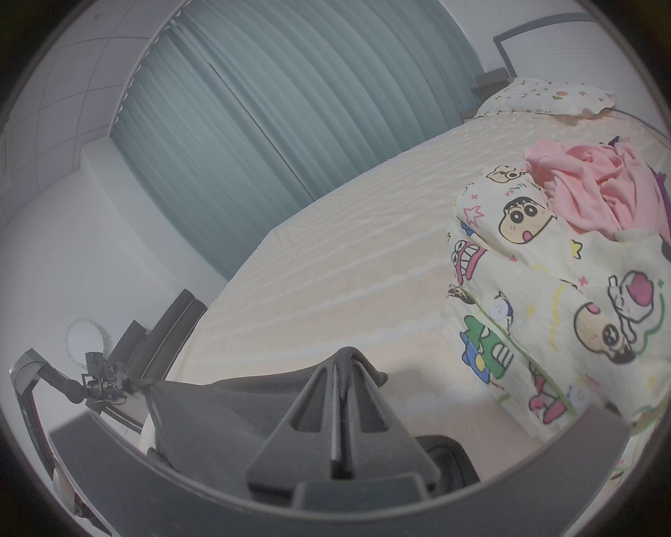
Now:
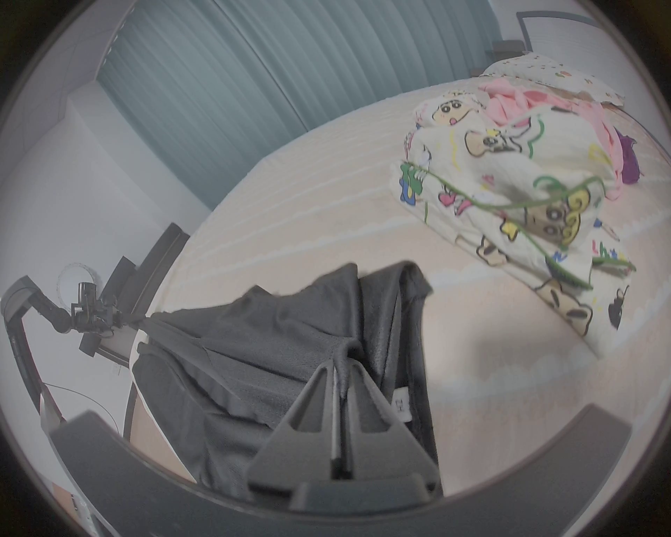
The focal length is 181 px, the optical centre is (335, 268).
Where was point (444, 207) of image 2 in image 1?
[532, 411]
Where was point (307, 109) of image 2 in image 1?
[312, 179]
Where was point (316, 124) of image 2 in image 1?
[322, 192]
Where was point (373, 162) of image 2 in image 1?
[403, 267]
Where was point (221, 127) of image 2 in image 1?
[231, 198]
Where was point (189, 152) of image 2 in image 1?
[201, 220]
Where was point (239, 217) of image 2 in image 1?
[248, 317]
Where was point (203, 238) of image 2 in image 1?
[212, 328]
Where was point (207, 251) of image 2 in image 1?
[214, 354]
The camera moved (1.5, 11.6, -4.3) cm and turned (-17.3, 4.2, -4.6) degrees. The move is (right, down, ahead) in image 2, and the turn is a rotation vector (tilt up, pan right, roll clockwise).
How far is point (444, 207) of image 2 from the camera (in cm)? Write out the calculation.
Same point in image 1: (532, 411)
Lens distortion: too large to triangulate
Depth: about 12.4 cm
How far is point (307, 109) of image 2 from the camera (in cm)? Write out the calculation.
Same point in image 1: (312, 179)
Lens distortion: too large to triangulate
Depth: about 110.4 cm
